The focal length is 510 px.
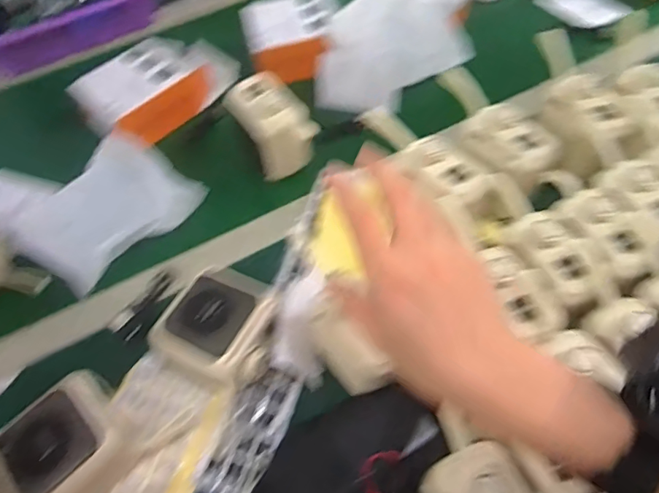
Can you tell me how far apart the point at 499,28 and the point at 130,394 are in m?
0.753

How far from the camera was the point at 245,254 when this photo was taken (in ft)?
1.852

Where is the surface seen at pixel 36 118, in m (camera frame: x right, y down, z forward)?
(-0.428, -0.187, 0.749)

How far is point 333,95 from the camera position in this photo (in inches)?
26.05

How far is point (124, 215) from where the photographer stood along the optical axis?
536 mm

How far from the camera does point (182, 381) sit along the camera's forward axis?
0.472 metres

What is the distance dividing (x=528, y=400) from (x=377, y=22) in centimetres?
55.4

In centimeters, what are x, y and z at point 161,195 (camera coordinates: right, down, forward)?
(-18.1, -5.5, 55.2)

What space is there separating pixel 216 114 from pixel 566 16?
55.0 cm

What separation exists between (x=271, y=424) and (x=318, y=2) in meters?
0.549

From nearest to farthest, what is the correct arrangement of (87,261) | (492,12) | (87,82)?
(87,261) < (87,82) < (492,12)

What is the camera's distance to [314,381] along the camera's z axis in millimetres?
473

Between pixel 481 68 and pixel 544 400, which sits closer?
pixel 544 400

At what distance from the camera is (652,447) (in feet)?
0.835

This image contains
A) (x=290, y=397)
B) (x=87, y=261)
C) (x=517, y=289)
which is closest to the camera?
(x=517, y=289)

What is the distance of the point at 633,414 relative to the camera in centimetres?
24.8

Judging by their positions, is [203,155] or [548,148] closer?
[548,148]

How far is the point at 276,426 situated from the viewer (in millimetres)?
447

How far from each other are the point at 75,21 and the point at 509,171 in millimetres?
634

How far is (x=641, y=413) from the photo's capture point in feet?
0.805

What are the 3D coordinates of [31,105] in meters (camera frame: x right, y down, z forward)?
(-0.434, -0.205, 0.745)

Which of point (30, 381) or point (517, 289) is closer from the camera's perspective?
point (517, 289)

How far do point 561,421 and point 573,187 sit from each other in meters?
0.305
